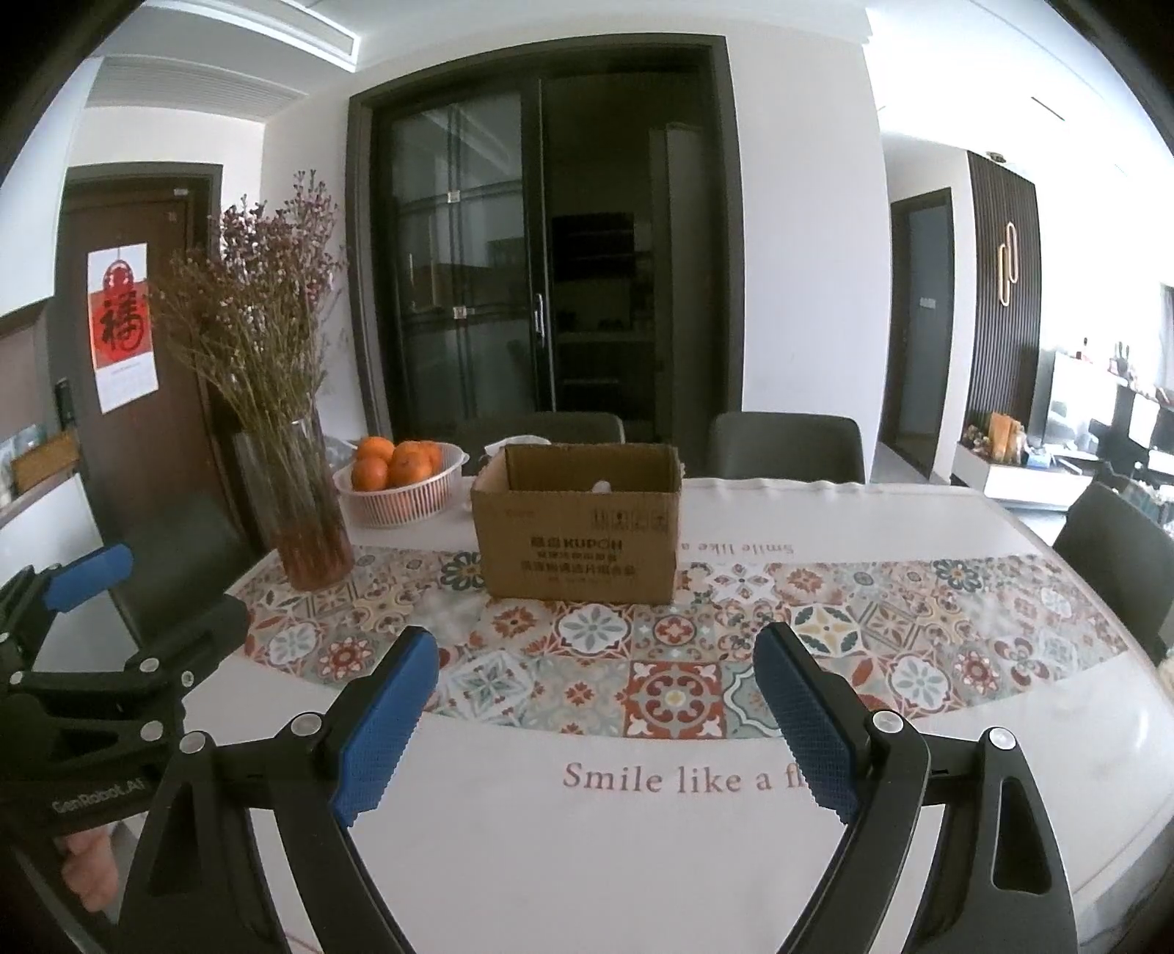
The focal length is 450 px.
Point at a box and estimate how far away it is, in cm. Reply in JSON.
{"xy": [552, 538], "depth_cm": 50.3}
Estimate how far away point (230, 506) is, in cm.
168.1
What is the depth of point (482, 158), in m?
1.373
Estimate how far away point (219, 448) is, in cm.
157.6
